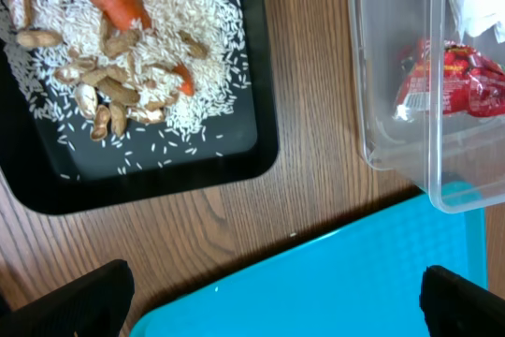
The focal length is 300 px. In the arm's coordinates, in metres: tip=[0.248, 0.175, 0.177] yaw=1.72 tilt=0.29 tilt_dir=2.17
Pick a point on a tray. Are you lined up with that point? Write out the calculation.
Tray: at (64, 181)
Spot straight below the gripper: (223, 140)
Gap right in the image ≈ -0.130 m
Gap up in the image ≈ -0.028 m
Image right, in the arm's axes = (cos(yaw), sin(yaw)) = (cos(1.72), sin(1.72)) = (-0.149, 0.989)
Image up, in the arm's axes = (-sin(yaw), cos(yaw)) = (-0.989, -0.149)
Move = gap right × image right + gap up × image up = -0.130 × (-0.149, 0.989) + (-0.028) × (-0.989, -0.149) = (0.047, -0.124) m
New position = tip + move = (0.248, 0.175) + (0.047, -0.124) = (0.295, 0.051) m
Distance to move = √(0.047² + (-0.124)²) = 0.133 m
Lined up (within 0.02 m)? 0.133 ≥ 0.02, so no
